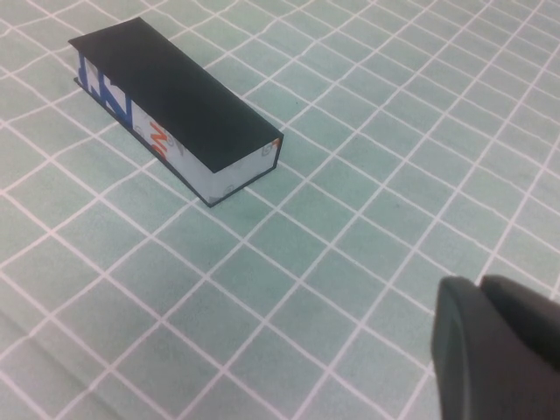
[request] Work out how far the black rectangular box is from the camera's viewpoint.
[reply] 37.1cm
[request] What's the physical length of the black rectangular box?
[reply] 17.1cm
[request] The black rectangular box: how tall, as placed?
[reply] 3.6cm
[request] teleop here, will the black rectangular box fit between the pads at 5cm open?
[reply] nope
